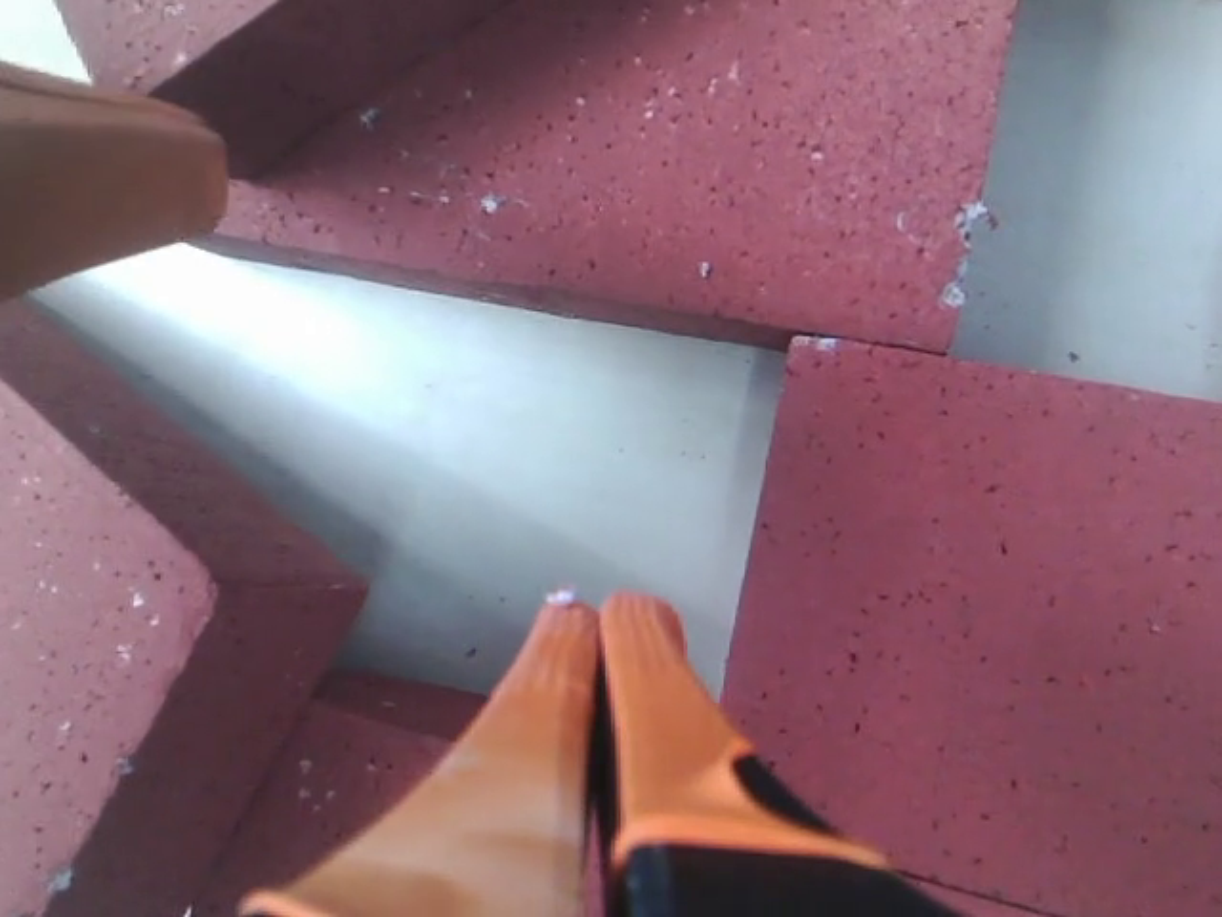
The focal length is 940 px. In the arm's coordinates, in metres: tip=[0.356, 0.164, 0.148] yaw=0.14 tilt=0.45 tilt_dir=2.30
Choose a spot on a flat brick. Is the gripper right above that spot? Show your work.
Flat brick: at (991, 574)
Going straight down, the gripper lands at: (737, 534)
Gap right in the image ≈ 0.062 m
Gap up in the image ≈ -0.002 m
Image right, in the arm's axes = (cos(yaw), sin(yaw)) = (cos(0.14), sin(0.14)) = (0.990, 0.140)
Image up, in the arm's axes = (-sin(yaw), cos(yaw)) = (-0.140, 0.990)
Move = gap right * image right + gap up * image up = 0.062 * (0.990, 0.140) + (-0.002) * (-0.140, 0.990) = (0.062, 0.007) m
Goal = tip + move = (0.356, 0.164) + (0.062, 0.007) = (0.418, 0.171) m
Length of the move = sqrt(0.062^2 + 0.007^2) = 0.062 m
Lined up (within 0.02 m)? 0.062 >= 0.02, so no
